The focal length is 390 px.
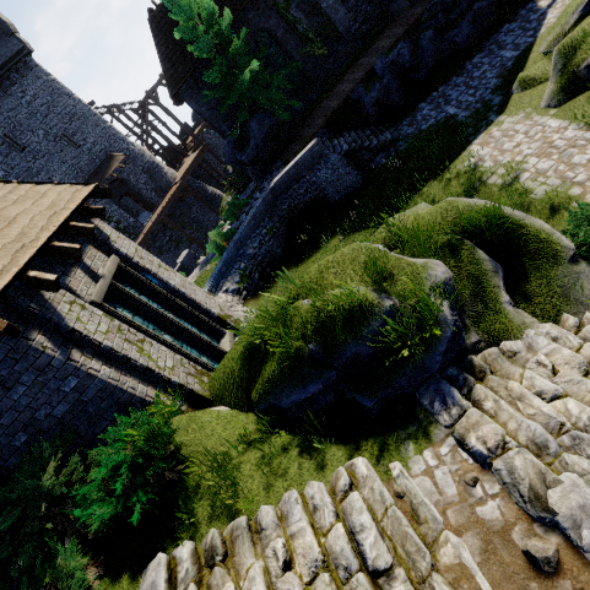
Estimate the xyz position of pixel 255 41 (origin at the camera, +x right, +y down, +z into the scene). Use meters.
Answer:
(-2.17, -14.34, 22.80)

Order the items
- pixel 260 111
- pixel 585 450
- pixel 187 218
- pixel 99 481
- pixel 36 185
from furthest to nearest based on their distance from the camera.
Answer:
pixel 187 218, pixel 260 111, pixel 36 185, pixel 99 481, pixel 585 450

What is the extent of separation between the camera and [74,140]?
3347 cm

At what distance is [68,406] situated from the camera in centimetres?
709

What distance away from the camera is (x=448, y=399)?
5.52m

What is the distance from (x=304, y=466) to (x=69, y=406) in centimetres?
437

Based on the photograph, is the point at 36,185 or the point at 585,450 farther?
the point at 36,185

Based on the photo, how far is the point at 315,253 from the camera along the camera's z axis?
17.1 m

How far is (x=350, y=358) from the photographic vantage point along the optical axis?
622cm

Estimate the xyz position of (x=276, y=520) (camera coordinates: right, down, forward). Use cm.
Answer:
(-24, 301, 513)

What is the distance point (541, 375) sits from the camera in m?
5.57

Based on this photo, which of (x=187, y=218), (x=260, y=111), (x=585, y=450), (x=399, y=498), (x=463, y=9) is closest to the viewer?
(x=585, y=450)

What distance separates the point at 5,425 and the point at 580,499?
28.2ft

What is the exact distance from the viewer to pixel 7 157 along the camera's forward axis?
3049cm

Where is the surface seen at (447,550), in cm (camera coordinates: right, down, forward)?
(173, 290, 430)

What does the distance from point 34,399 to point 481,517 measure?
712 cm

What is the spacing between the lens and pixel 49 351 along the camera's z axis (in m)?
6.59

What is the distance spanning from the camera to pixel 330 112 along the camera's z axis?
20.0m

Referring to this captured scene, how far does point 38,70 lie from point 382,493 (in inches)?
1601

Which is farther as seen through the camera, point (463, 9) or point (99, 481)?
point (463, 9)

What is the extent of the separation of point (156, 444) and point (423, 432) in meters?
3.87

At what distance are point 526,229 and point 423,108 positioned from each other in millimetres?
12621

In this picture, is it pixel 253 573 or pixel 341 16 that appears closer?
pixel 253 573
